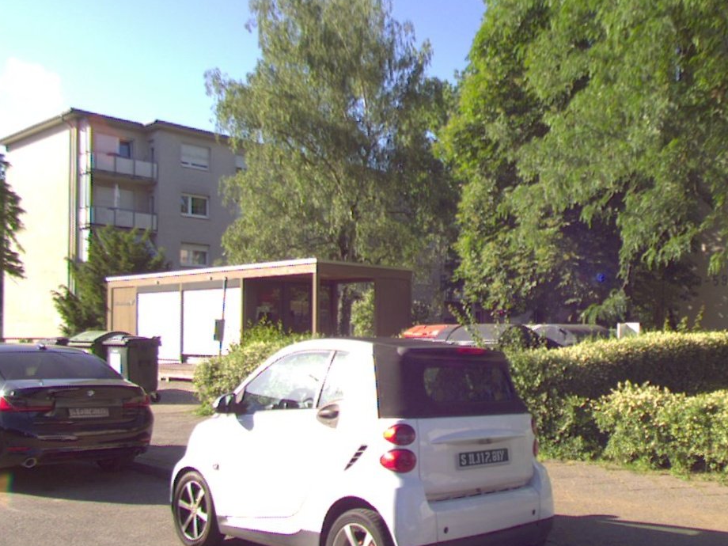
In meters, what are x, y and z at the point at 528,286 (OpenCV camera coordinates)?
(4.29, 0.35, 20.14)

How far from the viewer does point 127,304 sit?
88.5ft

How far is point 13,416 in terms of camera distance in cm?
800

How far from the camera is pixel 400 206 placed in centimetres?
3126

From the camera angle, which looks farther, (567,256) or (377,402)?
(567,256)

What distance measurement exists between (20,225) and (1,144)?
479 centimetres

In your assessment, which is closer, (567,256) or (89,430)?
(89,430)

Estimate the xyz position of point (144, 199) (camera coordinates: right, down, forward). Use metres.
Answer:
(-11.58, -3.80, 44.17)

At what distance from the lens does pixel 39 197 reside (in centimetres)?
4469

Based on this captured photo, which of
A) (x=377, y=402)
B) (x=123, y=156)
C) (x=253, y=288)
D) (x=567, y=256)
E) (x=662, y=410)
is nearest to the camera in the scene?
(x=377, y=402)

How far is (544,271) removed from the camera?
62.9ft

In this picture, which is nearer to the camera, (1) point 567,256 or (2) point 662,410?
(2) point 662,410

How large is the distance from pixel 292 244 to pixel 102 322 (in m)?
7.03

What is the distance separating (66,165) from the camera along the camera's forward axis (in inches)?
1673

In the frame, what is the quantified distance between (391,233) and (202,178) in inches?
651

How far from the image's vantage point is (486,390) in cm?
490

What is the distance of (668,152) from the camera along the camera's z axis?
30.8ft

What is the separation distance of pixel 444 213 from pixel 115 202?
19.9m

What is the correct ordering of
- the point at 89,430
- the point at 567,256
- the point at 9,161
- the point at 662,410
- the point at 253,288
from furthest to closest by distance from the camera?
the point at 9,161, the point at 253,288, the point at 567,256, the point at 89,430, the point at 662,410

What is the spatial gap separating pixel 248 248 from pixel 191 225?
642 inches

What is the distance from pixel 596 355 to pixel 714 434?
2787 mm

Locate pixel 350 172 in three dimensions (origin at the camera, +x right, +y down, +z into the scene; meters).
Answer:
(-0.42, -3.75, 31.01)

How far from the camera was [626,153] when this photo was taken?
30.0ft
